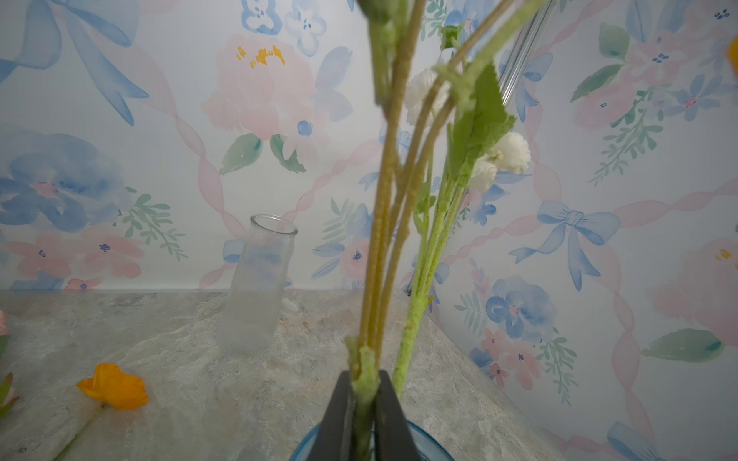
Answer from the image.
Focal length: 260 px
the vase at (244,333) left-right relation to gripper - Left
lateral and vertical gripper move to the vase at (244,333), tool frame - 7.2 inches to the left, 8.8 inches down
